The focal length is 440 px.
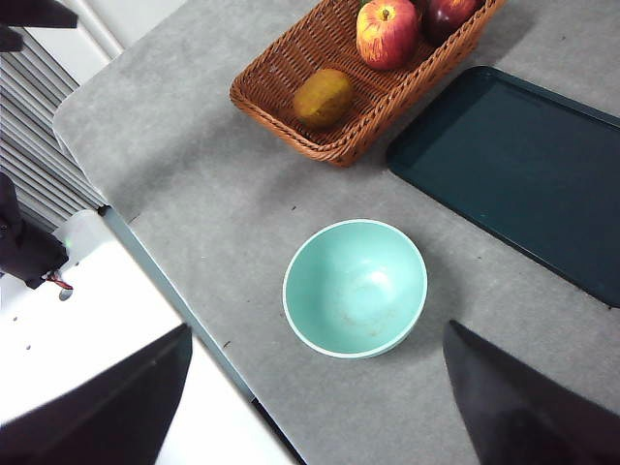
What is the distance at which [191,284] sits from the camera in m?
0.470

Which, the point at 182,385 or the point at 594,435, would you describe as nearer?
the point at 594,435

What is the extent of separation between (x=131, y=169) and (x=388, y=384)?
0.437m

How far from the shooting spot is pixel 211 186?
0.531 m

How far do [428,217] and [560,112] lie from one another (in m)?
0.167

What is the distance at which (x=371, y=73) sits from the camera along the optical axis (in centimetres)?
52.9

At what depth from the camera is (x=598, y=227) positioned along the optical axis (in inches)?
14.51

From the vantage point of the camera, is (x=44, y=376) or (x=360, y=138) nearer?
(x=360, y=138)

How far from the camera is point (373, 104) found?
50.6cm

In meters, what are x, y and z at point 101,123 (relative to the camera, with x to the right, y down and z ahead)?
(-0.325, -0.162, 0.659)

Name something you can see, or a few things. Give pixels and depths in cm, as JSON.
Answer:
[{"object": "flat dark teal tray", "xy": [523, 165], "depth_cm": 41.7}, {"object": "yellowish fruit", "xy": [323, 96], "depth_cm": 46.9}, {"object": "mint-green bowl", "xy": [355, 288], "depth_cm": 41.0}, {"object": "white ledge", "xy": [107, 320], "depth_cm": 47.8}]

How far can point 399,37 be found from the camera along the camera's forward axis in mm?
467

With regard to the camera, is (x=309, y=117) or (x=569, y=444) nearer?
(x=569, y=444)

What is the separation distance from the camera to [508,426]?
0.291 feet

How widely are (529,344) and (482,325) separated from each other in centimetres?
3.6

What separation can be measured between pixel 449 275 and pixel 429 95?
0.726 ft

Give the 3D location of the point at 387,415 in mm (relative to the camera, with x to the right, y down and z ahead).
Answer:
(56, 148, 352)

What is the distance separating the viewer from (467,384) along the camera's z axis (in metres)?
0.106
